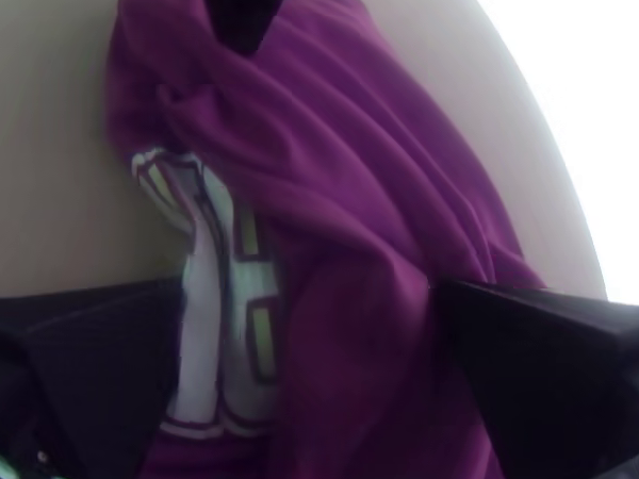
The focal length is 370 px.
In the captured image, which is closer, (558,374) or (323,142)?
(558,374)

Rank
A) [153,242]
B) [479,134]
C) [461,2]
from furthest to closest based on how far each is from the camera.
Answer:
[461,2]
[479,134]
[153,242]

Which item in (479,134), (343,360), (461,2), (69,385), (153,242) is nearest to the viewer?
(69,385)

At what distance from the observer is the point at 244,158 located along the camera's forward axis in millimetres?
86

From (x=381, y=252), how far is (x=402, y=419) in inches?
1.80

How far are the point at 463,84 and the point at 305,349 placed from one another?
0.647ft

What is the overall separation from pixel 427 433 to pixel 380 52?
13.2 centimetres

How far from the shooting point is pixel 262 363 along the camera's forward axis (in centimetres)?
8.6

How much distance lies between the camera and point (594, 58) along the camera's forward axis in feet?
0.886

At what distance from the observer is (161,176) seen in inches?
3.71

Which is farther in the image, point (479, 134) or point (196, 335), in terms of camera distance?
point (479, 134)

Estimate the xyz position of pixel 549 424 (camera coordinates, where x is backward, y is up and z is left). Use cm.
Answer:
(-5.4, -3.8, -4.4)

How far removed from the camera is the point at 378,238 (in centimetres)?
9.0

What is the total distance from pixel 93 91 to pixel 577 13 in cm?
43.0

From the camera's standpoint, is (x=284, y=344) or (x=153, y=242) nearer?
(x=284, y=344)

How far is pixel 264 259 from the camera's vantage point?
3.52 inches

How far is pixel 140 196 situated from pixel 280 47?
0.068 m

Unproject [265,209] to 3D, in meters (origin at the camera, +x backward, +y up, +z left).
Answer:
(-0.087, 0.007, 0.013)

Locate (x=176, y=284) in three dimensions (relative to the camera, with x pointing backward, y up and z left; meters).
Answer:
(-0.085, -0.012, 0.035)

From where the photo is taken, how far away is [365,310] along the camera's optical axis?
8.6 cm

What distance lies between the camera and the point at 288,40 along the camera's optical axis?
0.358 feet

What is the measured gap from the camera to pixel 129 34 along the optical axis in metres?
0.092

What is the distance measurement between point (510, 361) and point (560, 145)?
0.272 meters
